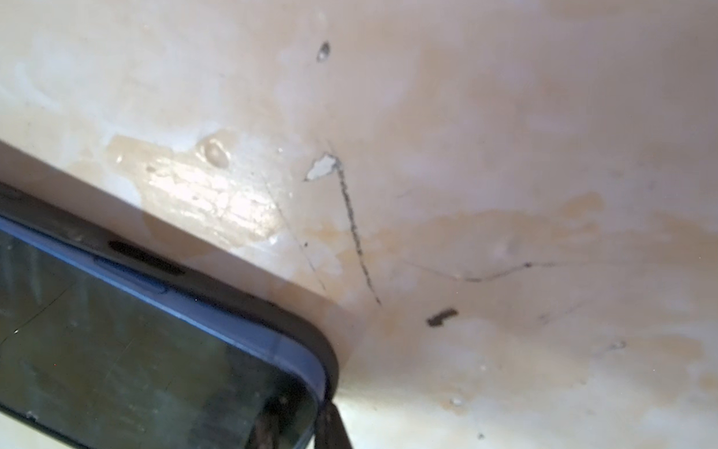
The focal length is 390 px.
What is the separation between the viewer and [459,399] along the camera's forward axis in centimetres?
10.2

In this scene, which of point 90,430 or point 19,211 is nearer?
point 19,211

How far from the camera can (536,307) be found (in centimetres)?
9.0

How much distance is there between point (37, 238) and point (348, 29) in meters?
0.08

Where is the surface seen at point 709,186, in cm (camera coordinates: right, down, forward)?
(5.8, -0.6, 7.8)

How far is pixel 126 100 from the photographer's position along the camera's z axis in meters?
0.07

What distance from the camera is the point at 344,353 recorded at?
3.89 inches

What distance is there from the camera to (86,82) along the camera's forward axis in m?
0.07

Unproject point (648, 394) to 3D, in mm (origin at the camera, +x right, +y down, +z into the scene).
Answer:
(61, 34, 98)

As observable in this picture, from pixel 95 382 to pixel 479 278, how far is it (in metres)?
0.10

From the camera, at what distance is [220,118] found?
0.244 ft

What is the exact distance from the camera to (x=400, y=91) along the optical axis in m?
0.07

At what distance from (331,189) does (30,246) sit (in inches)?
2.75

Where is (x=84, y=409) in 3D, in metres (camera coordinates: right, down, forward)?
(-0.080, 0.051, 0.104)

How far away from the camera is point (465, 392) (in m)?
0.10

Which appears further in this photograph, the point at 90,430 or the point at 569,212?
the point at 90,430

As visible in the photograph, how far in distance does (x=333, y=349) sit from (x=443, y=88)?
6.2cm

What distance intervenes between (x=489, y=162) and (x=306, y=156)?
3.4 cm

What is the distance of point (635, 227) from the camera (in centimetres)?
8.1

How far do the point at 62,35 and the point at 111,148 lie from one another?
2.3cm
